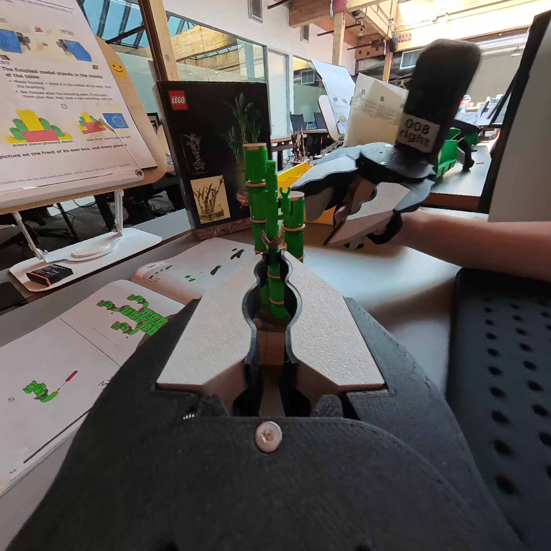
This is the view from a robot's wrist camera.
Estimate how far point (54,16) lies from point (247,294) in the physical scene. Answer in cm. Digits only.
54.6
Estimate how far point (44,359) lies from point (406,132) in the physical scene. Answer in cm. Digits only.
44.4
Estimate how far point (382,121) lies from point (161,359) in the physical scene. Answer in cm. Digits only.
82.5
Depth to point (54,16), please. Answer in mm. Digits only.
335
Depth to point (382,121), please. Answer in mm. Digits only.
660
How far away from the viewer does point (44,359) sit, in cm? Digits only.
24.6
